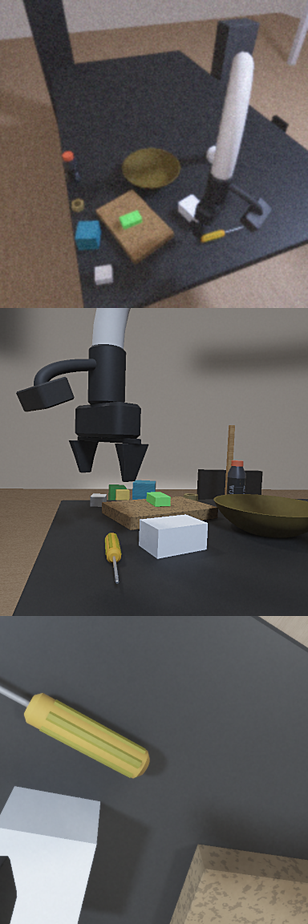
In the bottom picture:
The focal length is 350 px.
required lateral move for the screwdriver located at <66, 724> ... left
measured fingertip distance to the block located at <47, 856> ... 4 inches
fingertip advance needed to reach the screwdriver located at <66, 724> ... 3 inches
